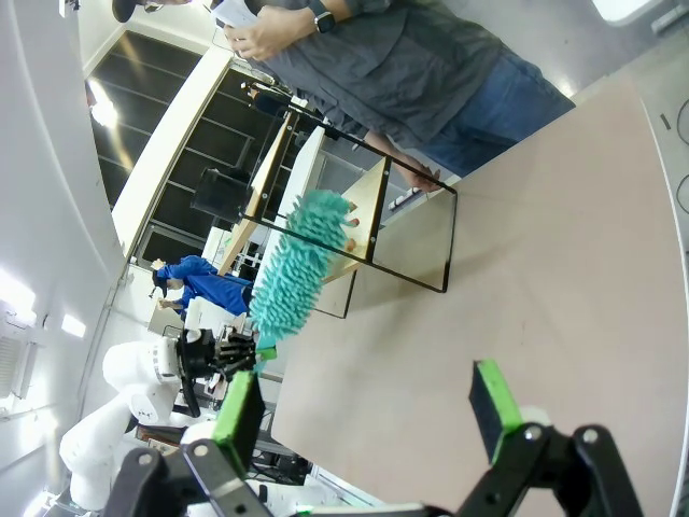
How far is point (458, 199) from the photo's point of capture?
2.287 feet

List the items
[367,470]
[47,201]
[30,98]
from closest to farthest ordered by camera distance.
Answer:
[367,470] < [30,98] < [47,201]

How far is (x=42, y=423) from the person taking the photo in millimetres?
3069

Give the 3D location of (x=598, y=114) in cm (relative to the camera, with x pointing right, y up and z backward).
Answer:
(35.2, 21.0, -42.8)

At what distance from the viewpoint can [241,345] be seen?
28.05 inches

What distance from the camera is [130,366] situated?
0.658 m

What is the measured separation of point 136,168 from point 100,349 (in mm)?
2572

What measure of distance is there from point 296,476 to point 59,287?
2.721m

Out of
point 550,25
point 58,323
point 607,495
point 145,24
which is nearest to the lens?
point 607,495

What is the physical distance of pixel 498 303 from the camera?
515mm

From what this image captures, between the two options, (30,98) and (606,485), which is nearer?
(606,485)

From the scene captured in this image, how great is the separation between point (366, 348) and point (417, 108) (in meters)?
0.519

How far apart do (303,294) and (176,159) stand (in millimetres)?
4988

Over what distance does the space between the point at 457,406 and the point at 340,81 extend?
629 mm

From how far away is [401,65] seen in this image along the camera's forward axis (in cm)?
66.2

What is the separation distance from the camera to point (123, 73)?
4.630 meters

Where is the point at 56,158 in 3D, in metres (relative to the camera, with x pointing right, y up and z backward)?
(-2.012, 0.747, -2.091)

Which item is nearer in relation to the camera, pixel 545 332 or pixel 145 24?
pixel 545 332

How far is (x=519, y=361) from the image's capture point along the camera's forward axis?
17.49 inches

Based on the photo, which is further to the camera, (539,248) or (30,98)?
(30,98)

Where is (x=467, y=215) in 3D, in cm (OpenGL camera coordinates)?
(21.6, 8.8, -65.4)

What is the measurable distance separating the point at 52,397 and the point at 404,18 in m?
4.754

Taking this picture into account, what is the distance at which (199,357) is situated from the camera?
2.193 ft
